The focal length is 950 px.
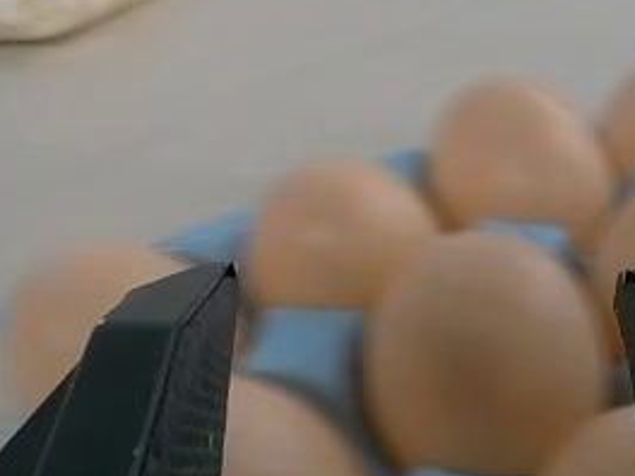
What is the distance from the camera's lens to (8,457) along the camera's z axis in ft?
0.231

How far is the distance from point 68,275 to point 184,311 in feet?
0.299

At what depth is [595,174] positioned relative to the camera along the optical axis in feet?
0.665

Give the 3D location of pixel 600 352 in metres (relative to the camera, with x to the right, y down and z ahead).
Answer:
(0.048, 0.019, 0.158)

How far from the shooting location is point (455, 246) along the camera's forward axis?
0.160m

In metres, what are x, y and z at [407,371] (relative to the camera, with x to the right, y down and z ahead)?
(0.014, 0.021, 0.150)

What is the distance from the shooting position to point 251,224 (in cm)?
18.6

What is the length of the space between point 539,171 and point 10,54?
273 mm

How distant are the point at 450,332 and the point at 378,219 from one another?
3.3 cm

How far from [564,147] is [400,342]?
0.074m

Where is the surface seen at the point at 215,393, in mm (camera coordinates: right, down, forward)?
(-10, 16, 98)

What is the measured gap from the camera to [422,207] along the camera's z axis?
0.616 feet

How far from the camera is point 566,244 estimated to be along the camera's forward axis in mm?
190

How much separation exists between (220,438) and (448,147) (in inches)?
4.78

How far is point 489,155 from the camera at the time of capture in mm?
203

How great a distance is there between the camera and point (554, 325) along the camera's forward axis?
0.150 metres

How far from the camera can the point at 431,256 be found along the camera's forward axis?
15.9cm
